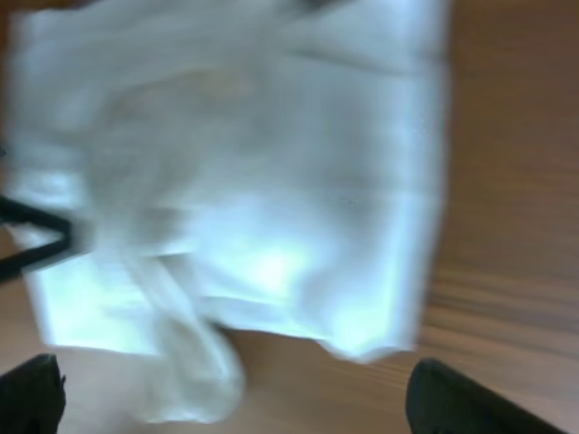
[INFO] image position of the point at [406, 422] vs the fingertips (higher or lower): lower
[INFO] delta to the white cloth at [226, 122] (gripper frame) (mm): 5 left, then 32 up, then 145 forward
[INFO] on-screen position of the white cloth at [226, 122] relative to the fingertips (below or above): above
